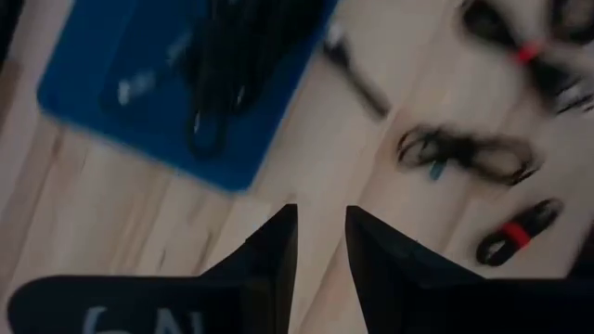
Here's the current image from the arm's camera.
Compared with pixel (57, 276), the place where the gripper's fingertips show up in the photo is higher.
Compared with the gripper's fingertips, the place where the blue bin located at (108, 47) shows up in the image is higher.
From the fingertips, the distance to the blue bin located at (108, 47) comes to 30.7 centimetres.
